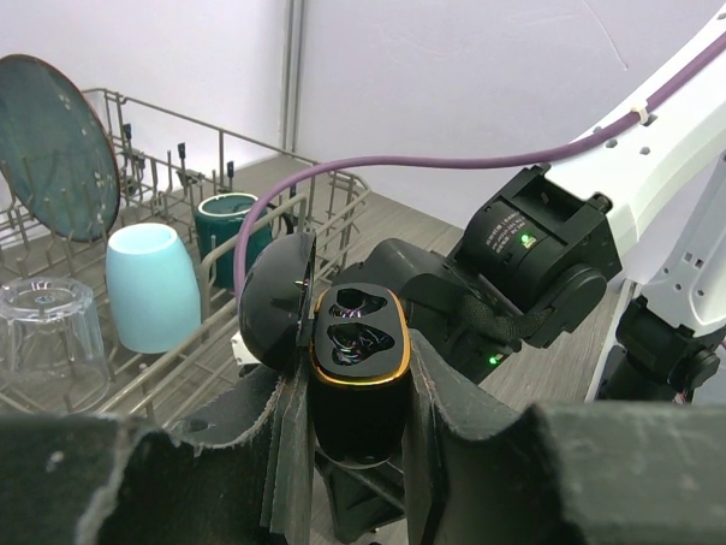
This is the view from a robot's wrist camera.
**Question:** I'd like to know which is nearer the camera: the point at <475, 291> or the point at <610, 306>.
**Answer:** the point at <475, 291>

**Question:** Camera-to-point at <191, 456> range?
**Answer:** 4.4 centimeters

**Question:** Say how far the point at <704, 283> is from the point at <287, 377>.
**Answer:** 43.7 centimeters

